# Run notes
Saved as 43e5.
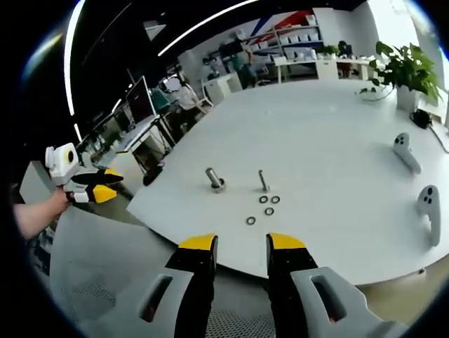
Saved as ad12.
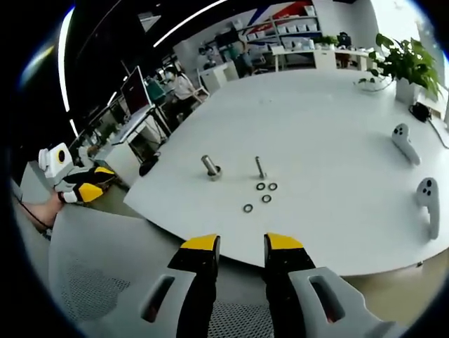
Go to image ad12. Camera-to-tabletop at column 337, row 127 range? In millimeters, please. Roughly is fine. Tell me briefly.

333 millimetres.

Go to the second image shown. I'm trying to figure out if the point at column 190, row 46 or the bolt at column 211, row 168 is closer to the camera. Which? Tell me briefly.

The bolt at column 211, row 168 sits closer.

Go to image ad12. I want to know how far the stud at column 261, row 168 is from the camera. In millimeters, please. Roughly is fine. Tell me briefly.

Looks like 291 millimetres.

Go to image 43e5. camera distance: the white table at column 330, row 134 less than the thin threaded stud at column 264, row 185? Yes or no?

no

